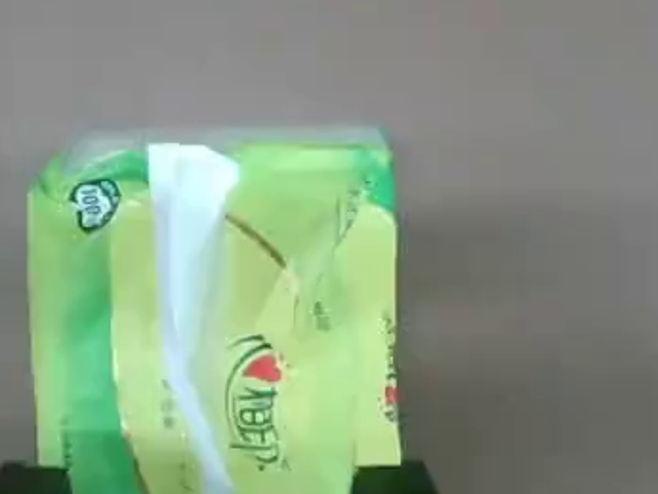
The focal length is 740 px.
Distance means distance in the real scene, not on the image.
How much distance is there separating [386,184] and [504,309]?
0.075 m

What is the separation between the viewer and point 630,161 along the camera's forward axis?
0.261 m

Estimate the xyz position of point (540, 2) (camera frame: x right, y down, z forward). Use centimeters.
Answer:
(7.1, -8.2, 25.5)

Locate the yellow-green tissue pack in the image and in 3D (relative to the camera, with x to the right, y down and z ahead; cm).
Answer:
(214, 378), at (-2.7, 3.1, 17.4)

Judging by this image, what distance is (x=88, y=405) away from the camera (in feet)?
0.616

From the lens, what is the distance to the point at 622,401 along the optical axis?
26.6 centimetres

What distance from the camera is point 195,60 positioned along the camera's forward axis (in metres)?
0.242

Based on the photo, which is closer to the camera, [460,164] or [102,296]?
[102,296]

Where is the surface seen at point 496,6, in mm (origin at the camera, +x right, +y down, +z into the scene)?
(56, -81, 253)

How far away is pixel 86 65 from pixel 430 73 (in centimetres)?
11.4

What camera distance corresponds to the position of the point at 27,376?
0.787ft

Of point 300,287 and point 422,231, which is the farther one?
point 422,231

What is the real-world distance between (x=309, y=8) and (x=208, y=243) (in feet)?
0.357

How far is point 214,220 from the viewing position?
0.570 ft

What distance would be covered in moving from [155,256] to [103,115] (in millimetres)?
81

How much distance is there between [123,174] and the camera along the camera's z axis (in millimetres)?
187

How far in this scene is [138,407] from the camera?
184 millimetres

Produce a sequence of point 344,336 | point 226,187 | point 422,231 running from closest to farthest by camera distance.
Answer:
point 226,187
point 344,336
point 422,231
